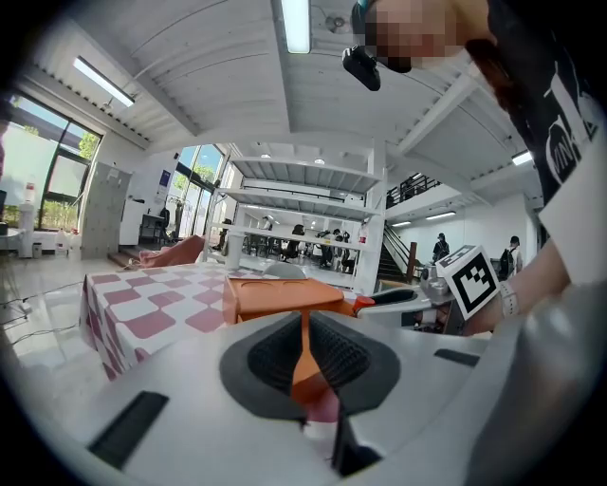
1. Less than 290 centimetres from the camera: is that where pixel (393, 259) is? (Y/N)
N
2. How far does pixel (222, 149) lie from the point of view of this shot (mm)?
About 5408 millimetres
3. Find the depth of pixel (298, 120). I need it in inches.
About 73.5 inches
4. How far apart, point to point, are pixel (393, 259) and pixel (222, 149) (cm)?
About 864.7 centimetres
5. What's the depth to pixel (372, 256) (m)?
About 1.863 metres
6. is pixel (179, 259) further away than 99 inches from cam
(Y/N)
N
